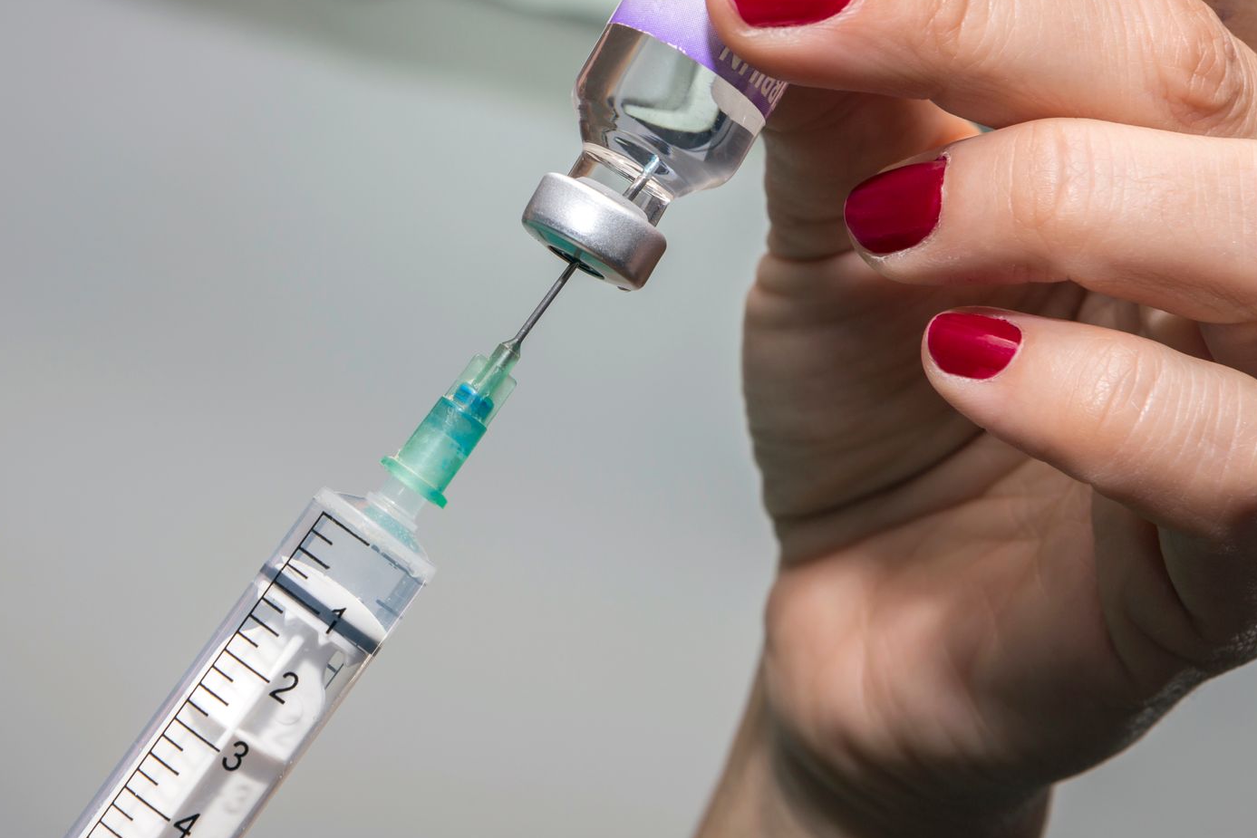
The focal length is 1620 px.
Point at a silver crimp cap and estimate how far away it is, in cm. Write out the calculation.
Position in the image: (594, 229)
Edge pixels: (535, 195), (655, 264)
Span in pixels = √((655 - 535)² + (264 - 195)²) = 138 px
Actual span ≈ 1.3 cm
Depth = focal length × actual span / span in pixels = 1620 × 1.3 / 138 = 15.3 cm
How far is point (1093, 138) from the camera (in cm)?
14.8
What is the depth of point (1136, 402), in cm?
14.7
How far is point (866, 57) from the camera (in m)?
0.150
